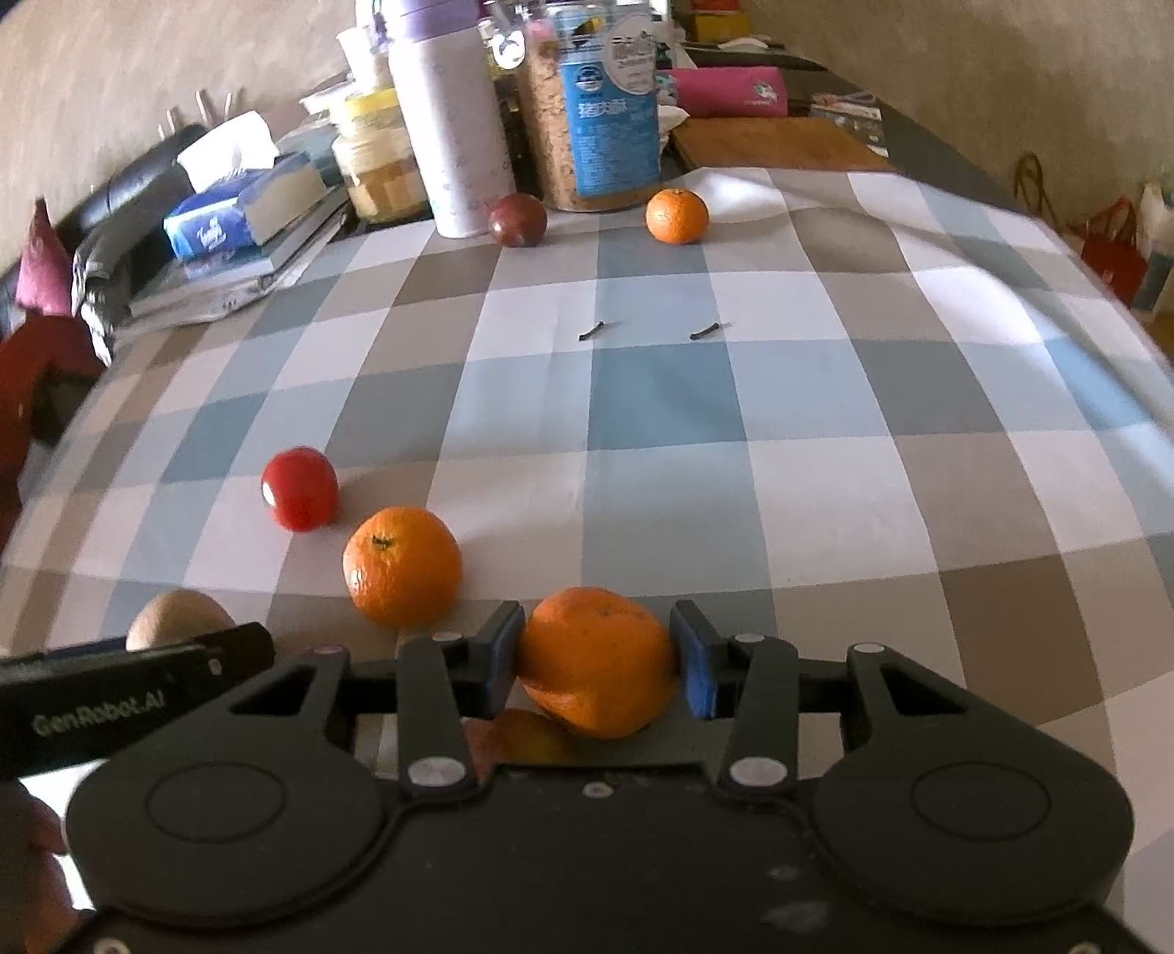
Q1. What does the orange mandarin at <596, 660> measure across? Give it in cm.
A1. Approximately 3.8 cm.

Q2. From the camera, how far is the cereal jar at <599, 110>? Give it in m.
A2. About 0.291 m from the camera.

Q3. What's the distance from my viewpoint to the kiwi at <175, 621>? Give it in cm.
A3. Close to 14.2 cm.

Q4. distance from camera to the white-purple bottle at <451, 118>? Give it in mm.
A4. 291 mm.

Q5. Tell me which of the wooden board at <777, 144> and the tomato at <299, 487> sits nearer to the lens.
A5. Pretty sure it's the tomato.

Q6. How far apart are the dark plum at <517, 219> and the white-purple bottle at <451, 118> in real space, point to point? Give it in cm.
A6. Best guess: 8.8 cm.

